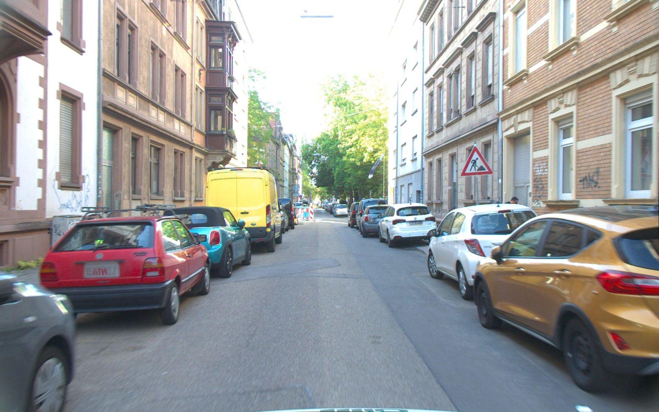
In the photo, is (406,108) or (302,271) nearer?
(302,271)

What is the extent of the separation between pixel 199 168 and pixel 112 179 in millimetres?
11544

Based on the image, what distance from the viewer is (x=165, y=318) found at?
6.89 metres

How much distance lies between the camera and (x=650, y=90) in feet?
33.9

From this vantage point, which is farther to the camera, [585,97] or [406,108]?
[406,108]

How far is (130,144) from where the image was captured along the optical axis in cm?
1782

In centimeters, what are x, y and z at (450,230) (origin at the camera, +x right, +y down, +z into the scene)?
(229, 52, 1105)

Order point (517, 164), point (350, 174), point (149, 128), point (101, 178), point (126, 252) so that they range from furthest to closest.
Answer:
point (350, 174) > point (149, 128) > point (517, 164) > point (101, 178) > point (126, 252)

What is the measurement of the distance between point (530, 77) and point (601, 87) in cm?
406

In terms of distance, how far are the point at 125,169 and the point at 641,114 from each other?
14176 mm

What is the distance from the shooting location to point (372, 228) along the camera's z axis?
25589 mm

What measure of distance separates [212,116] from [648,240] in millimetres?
29368

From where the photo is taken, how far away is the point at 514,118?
657 inches

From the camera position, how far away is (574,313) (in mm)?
5114

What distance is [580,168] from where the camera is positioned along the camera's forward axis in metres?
12.7

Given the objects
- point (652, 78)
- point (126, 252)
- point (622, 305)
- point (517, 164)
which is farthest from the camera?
point (517, 164)

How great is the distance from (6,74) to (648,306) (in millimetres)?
11031

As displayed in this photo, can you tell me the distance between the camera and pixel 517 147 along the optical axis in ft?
58.4

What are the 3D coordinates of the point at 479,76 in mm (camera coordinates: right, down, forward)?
(5425, -4542, 20843)

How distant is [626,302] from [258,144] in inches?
2142

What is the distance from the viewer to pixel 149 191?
65.3 ft

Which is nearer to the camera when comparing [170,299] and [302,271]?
[170,299]

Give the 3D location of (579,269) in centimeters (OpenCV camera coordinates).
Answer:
(216, 56, 491)
